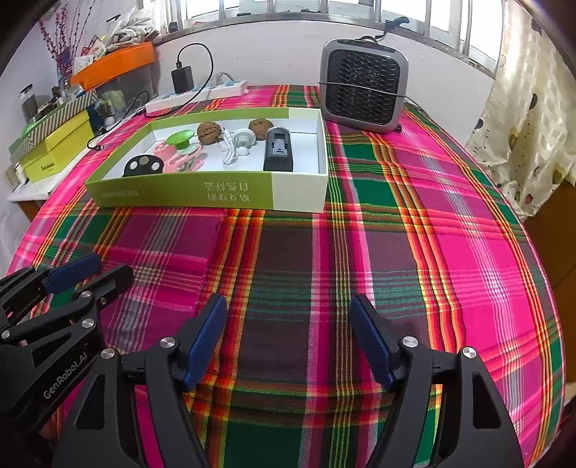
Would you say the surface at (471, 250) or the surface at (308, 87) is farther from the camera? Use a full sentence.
Of the surface at (471, 250) and the surface at (308, 87), the one with the larger depth is the surface at (308, 87).
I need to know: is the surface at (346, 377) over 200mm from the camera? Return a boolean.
False
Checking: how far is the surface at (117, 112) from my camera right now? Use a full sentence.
From where the picture was taken, the surface at (117, 112) is about 408mm away.
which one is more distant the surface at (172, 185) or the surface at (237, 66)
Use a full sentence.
Between the surface at (172, 185) and the surface at (237, 66), the one lying at greater depth is the surface at (237, 66).
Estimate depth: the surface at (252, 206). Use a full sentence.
The surface at (252, 206) is at a depth of 164mm.
